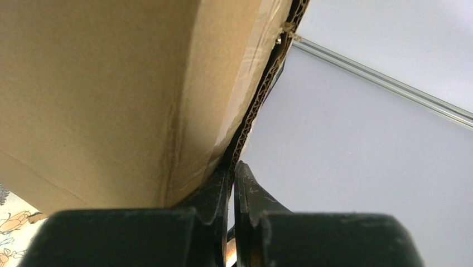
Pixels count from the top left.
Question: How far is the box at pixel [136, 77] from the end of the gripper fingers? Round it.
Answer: about 9 cm

